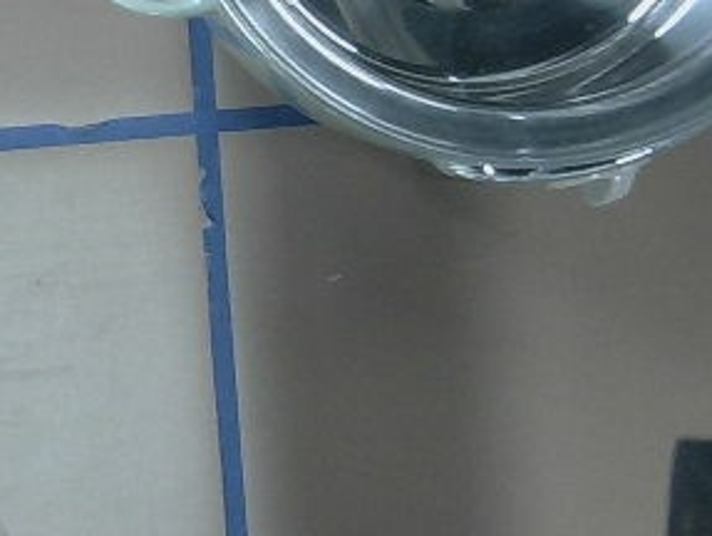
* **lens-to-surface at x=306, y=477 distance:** 53.4 centimetres.
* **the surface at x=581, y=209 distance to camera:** 52.4 centimetres.
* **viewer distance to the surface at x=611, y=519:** 55.6 centimetres.
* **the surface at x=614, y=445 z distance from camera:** 54.9 centimetres.
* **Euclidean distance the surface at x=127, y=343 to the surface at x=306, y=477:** 10.2 centimetres.
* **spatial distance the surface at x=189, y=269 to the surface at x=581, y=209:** 17.5 centimetres.
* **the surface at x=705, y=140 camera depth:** 52.4 centimetres.
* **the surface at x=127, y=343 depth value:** 51.2 centimetres.
